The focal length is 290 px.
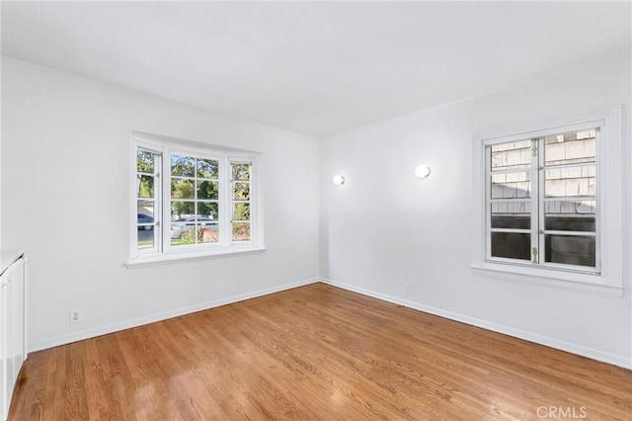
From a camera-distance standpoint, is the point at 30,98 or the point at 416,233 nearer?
the point at 30,98

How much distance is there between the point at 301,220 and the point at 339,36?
3.08m

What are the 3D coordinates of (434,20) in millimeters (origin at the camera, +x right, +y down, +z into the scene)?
(800, -1278, 1954)

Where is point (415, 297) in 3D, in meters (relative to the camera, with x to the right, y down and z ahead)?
(1.27, 1.12, 3.72)

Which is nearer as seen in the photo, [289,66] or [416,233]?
[289,66]

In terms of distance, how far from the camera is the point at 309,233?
4.93 m

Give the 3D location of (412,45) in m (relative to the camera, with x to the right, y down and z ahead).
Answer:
(0.75, -1.28, 2.25)

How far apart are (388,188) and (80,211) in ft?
11.5

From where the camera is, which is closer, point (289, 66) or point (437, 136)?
point (289, 66)

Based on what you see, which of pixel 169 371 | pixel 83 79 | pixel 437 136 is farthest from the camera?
pixel 437 136

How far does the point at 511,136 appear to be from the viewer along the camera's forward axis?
2.98 m

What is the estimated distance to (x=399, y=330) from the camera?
10.1 ft

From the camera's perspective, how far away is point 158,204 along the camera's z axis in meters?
3.50

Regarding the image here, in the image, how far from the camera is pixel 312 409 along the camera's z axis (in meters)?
1.85

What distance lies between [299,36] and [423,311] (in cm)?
328

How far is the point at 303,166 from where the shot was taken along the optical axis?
191 inches

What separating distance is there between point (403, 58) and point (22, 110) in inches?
130

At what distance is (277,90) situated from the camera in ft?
10.1

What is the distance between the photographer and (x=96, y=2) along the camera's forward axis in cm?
179

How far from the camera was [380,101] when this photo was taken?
3367 millimetres

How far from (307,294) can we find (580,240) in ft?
10.4

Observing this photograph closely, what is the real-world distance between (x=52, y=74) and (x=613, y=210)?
16.5ft

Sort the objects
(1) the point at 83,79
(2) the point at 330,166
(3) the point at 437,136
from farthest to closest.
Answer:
(2) the point at 330,166
(3) the point at 437,136
(1) the point at 83,79
